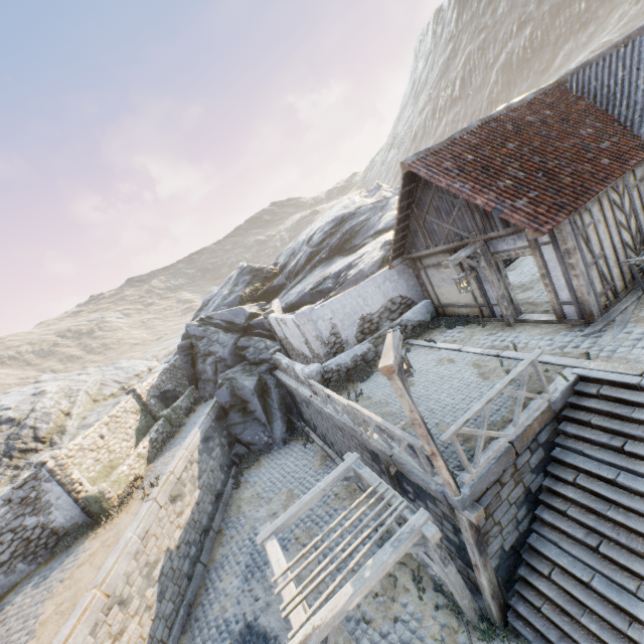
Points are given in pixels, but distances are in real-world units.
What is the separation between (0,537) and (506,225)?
1961cm

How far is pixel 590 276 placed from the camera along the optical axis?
26.6ft

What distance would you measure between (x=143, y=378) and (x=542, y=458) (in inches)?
992

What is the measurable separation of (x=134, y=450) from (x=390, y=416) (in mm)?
13978

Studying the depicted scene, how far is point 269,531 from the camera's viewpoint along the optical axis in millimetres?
7895

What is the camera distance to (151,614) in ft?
32.2

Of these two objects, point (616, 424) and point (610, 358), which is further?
point (610, 358)

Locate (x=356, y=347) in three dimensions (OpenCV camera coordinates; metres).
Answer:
(1.38, 1.02, 12.81)

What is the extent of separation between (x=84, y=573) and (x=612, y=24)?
9365 cm

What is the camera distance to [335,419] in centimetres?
1086

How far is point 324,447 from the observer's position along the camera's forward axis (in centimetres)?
1475

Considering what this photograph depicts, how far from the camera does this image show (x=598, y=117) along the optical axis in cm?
1002

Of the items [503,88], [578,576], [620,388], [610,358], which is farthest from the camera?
[503,88]

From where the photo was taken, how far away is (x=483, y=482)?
20.1 ft

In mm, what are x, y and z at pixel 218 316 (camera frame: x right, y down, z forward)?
(-6967, -374, 21750)

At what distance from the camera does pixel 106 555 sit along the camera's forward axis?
10.2 meters

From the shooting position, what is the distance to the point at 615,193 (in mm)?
8469

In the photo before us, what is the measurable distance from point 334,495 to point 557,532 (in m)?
7.60

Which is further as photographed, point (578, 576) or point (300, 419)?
point (300, 419)

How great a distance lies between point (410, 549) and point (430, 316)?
900cm

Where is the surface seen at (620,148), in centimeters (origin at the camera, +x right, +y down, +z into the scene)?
(831, -483, 897)

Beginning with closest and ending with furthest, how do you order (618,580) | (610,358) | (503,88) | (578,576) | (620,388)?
1. (618,580)
2. (578,576)
3. (620,388)
4. (610,358)
5. (503,88)

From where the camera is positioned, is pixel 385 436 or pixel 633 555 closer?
pixel 633 555
